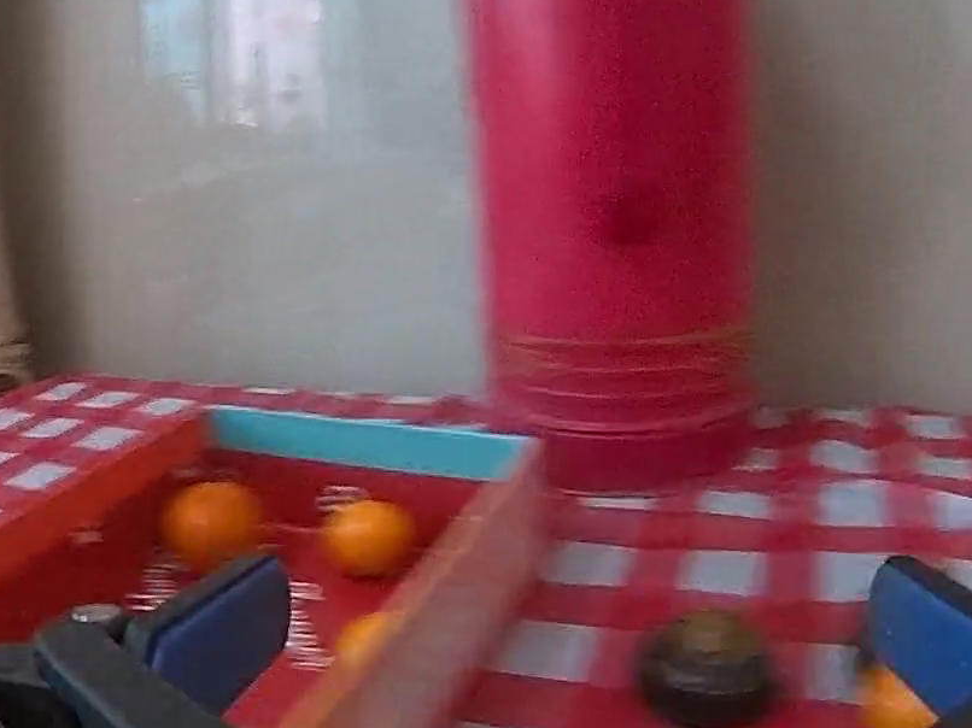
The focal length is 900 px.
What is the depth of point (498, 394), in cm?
45.6
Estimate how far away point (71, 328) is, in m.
0.685
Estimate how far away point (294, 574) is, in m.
0.355
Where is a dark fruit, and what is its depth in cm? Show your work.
Location: (706, 669)
Endpoints: (638, 692), (773, 653)
Size in pixels = sqrt((773 - 638)^2 + (692 - 653)^2) = 141 px
Physical size: about 4.4 cm
Distance from the camera = focal length * physical size / size in pixels = 900 * 4.4 / 141 = 28.1 cm
